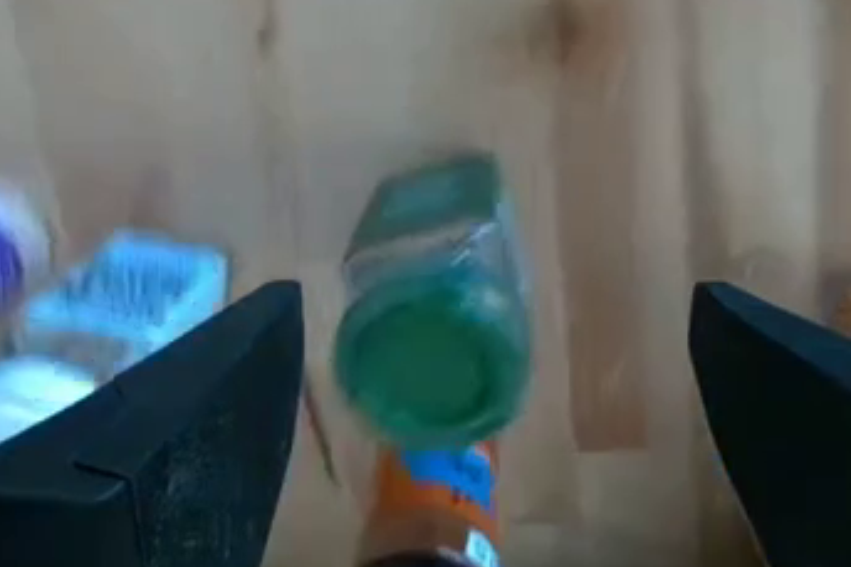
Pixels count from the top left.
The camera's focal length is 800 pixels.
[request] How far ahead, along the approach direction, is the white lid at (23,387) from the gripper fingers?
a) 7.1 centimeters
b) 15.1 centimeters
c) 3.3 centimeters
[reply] a) 7.1 centimeters
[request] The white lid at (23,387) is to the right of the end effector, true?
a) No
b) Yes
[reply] a) No
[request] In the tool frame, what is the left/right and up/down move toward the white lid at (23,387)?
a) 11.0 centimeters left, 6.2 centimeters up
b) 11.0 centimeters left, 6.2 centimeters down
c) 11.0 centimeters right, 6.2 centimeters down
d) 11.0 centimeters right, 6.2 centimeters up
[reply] b) 11.0 centimeters left, 6.2 centimeters down
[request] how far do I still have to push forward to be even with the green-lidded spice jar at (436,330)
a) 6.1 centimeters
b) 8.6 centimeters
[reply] a) 6.1 centimeters
